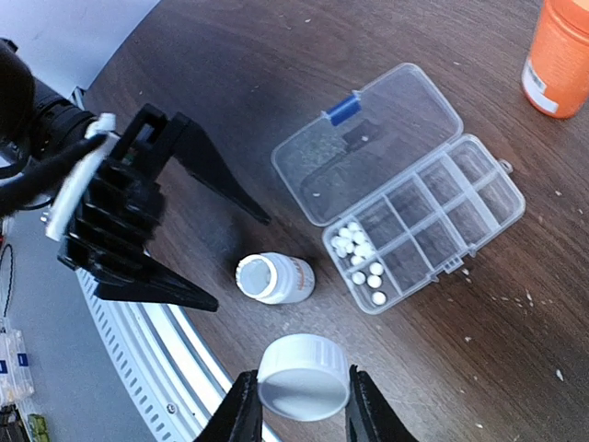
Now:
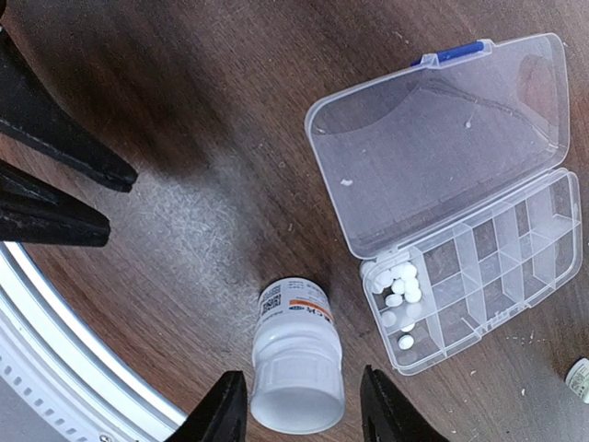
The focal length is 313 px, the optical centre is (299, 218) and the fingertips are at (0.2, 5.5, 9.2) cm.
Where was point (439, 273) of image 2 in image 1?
[386, 236]
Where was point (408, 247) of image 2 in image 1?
[352, 213]
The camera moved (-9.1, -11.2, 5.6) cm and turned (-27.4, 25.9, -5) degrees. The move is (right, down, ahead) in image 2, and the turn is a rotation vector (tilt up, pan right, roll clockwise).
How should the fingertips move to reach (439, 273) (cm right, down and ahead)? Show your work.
Match in image 1: (386, 236)
Lens distortion: large, but it mostly cancels out here
With the camera's turn undone = (386, 236) rotated by (27.4, -25.9, 5) degrees = (245, 78)
Shift in y = 78 − 273 = -195 px
Pixels from centre = 78 − 218 = -140 px
Depth = (focal length × move down − pixels from centre × move ahead) / shift = (313 × (-11.2) − (-140) × 5.6) / (-195) = (-3505.6 − (-784)) / (-195) = -2721.6 / (-195) = 14.0 cm
Right of the camera ≈ 6.8 cm
Down from the camera ≈ 2.6 cm
From the fingertips = (right, down, depth) − fingertips = (6.8, 2.6, 14.0) − (0.2, 5.5, 9.2) = (6.6, -2.9, 4.8) cm
Is that point where the fingertips would close? no
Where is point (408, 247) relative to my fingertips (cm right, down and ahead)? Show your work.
Match in image 1: (352, 213)
Lens distortion: small
With the camera's turn undone = (352, 213) rotated by (27.4, -25.9, 5) degrees = (210, 43)
Shift in y = 43 − 247 = -204 px
Pixels from centre = 43 − 218 = -175 px
Depth = (focal length × move down − pixels from centre × move ahead) / shift = (313 × (-11.2) − (-175) × 5.6) / (-204) = (-3505.6 − (-980)) / (-204) = -2525.6 / (-204) = 12.4 cm
Right of the camera ≈ 4.5 cm
Down from the camera ≈ 1.2 cm
From the fingertips = (right, down, depth) − fingertips = (4.5, 1.2, 12.4) − (0.2, 5.5, 9.2) = (4.3, -4.3, 3.2) cm
Is that point where the fingertips would close? no
